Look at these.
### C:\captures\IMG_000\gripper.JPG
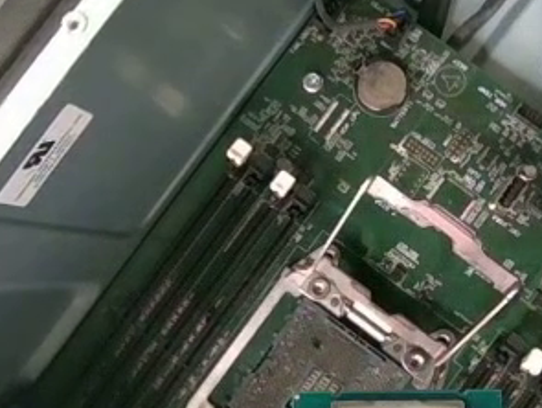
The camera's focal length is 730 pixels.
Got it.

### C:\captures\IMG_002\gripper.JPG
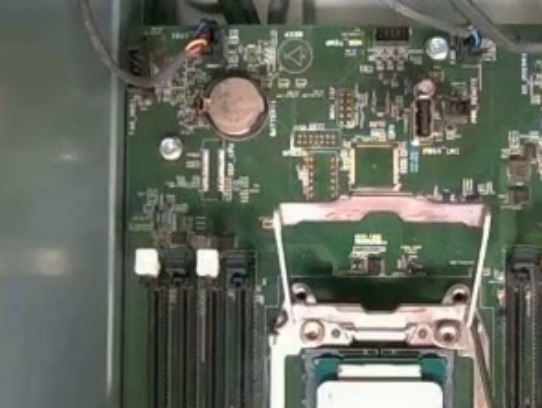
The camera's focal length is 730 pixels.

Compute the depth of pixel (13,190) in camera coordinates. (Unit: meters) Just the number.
0.195
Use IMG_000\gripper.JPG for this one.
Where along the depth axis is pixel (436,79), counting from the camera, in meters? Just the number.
0.287
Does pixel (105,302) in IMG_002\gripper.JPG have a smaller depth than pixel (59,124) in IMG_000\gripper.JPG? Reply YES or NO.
NO
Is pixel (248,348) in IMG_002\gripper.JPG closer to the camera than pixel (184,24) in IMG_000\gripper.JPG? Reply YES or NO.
NO
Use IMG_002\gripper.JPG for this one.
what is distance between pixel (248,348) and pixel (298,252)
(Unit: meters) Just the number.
0.037
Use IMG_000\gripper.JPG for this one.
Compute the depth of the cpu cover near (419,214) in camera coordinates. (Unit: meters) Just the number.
0.283
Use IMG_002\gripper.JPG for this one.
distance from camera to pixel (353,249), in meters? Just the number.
0.255
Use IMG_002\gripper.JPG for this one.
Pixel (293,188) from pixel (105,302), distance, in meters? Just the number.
0.075
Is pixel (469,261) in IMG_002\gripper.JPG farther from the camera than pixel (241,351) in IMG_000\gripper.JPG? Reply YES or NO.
NO
